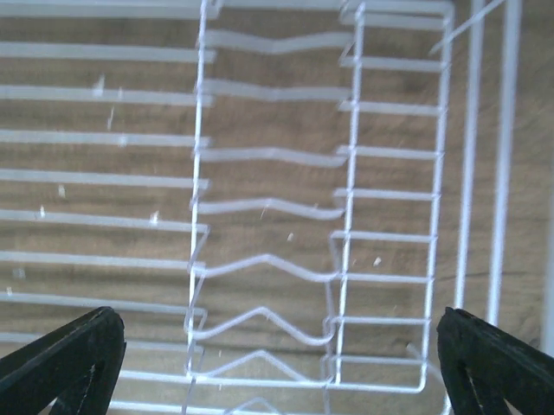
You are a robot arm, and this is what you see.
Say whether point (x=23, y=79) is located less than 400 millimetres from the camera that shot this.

Yes

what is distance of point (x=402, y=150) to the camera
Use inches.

10.2 inches

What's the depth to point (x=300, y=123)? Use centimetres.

26.0 centimetres

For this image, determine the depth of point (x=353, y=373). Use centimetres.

26.6 centimetres

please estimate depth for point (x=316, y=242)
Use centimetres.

26.3 centimetres

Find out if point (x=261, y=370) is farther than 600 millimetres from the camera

No

